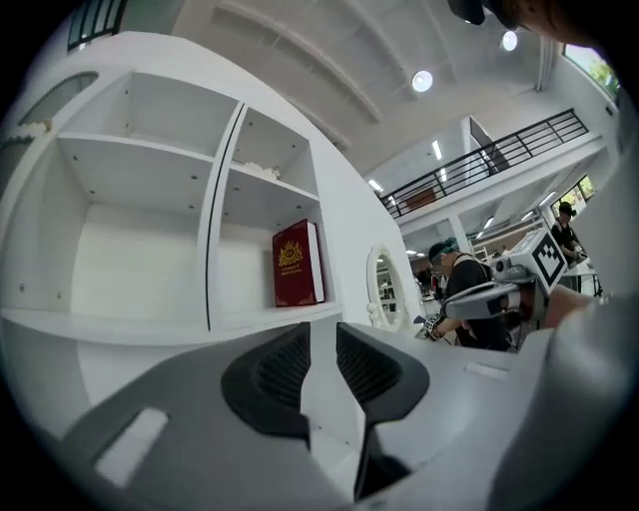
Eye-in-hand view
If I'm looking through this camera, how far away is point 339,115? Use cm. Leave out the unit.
353.9
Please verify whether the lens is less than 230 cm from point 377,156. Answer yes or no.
no
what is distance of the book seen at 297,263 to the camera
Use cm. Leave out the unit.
38.2
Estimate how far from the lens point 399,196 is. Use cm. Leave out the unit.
410.3
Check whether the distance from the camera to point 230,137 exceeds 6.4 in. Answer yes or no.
yes
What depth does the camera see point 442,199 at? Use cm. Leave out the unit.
293.8
